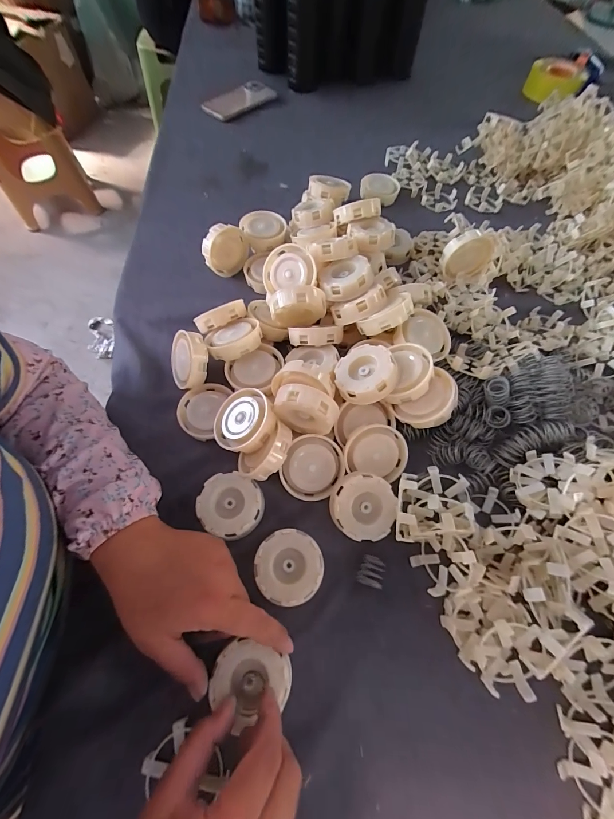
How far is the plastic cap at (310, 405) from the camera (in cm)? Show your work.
Edge pixels: (273, 409), (338, 409)
Actual size ~ 6.8 cm
Size in the image = 338 - 273 = 65 px
Focal length ~ 320 px
Distance from the camera = focal length * actual size / size in the image = 320 * 6.8 / 65 = 33.5 cm
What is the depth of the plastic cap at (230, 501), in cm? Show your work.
Edge pixels: (195, 506), (264, 506)
Actual size ~ 7.1 cm
Size in the image = 264 - 195 = 69 px
Distance from the camera = focal length * actual size / size in the image = 320 * 7.1 / 69 = 32.9 cm
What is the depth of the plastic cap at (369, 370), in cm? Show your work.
Edge pixels: (334, 373), (397, 373)
Actual size ~ 6.8 cm
Size in the image = 397 - 334 = 63 px
Distance from the camera = focal length * actual size / size in the image = 320 * 6.8 / 63 = 34.5 cm
